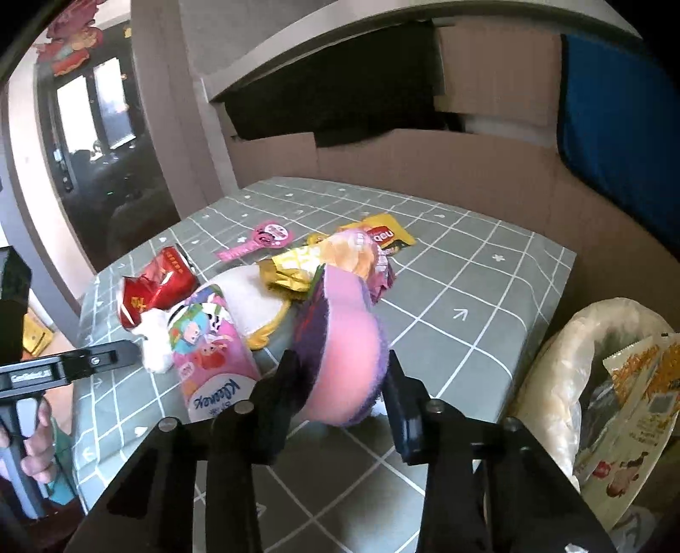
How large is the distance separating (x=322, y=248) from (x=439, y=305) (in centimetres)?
10.5

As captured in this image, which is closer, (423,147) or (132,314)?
(132,314)

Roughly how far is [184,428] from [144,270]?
0.255m

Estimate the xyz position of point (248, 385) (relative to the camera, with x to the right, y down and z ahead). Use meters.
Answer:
(-0.052, 0.056, 0.139)

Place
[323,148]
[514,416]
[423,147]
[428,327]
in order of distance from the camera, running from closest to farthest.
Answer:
1. [514,416]
2. [428,327]
3. [423,147]
4. [323,148]

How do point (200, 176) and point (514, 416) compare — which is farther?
point (200, 176)

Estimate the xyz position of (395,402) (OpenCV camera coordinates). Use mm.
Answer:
(19, 39, 82)

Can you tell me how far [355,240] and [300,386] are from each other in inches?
5.38

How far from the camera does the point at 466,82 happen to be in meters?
0.216

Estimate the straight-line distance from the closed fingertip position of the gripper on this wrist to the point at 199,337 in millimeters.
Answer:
99

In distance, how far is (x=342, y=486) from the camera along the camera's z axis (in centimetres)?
10.8

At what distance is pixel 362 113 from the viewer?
1.123ft

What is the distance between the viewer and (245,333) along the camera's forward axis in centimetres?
19.2

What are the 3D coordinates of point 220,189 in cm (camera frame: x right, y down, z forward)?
(-42.5, -35.4, 82.5)

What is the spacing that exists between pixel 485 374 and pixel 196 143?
3.167 feet

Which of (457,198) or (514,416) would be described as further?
(457,198)

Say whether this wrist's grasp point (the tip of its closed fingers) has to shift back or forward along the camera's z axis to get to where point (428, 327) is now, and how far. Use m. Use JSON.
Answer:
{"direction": "forward", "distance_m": 0.055}

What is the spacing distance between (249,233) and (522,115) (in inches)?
15.44

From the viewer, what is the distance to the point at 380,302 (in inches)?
8.38

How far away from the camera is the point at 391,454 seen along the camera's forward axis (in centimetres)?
11.9

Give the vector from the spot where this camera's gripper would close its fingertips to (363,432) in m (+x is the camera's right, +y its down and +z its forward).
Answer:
(0.013, 0.045, 0.003)

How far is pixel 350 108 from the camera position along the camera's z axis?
1.147 ft

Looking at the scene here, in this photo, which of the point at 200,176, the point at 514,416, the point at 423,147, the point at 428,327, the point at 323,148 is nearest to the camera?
the point at 514,416

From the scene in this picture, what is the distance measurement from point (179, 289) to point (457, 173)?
370mm

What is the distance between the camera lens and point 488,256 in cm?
23.8

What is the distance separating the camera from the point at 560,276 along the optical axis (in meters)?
0.213

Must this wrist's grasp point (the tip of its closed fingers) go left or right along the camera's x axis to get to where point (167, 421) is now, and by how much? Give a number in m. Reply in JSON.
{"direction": "left", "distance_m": 0.055}
